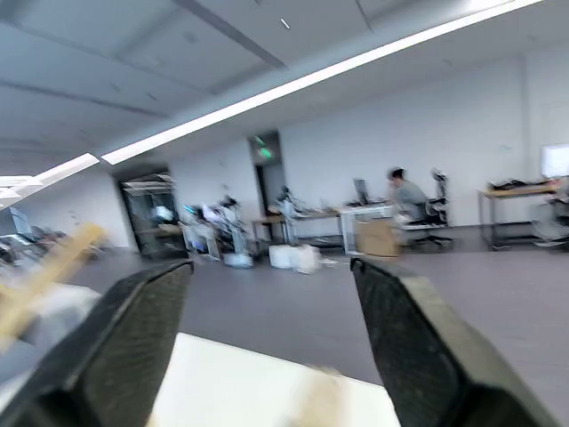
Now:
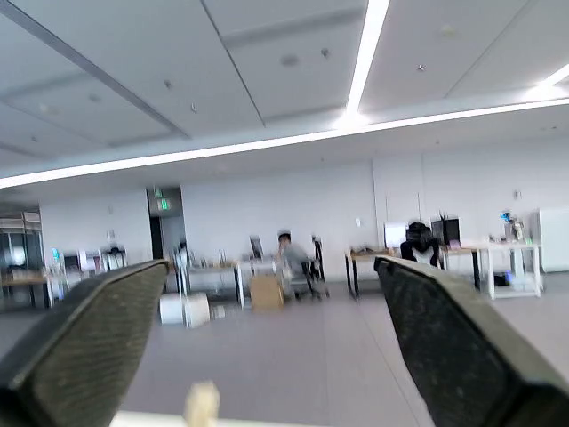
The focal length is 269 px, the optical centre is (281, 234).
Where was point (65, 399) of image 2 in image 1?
on the gripper
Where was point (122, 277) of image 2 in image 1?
on the gripper
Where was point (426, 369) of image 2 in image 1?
on the gripper
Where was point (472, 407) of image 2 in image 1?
on the gripper
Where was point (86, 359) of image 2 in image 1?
on the gripper
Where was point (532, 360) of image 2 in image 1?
on the gripper
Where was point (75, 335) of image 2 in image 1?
on the gripper
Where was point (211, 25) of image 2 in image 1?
out of view
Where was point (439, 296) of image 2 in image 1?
on the gripper
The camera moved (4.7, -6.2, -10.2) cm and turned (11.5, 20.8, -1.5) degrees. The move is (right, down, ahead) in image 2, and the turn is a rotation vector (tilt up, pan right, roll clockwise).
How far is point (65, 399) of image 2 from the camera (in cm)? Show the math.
Same point in image 1: it moves with the camera, so can't triangulate
Depth ~ 5.0 cm
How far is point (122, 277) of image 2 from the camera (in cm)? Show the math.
Same point in image 1: it moves with the camera, so can't triangulate
Depth ~ 7.0 cm
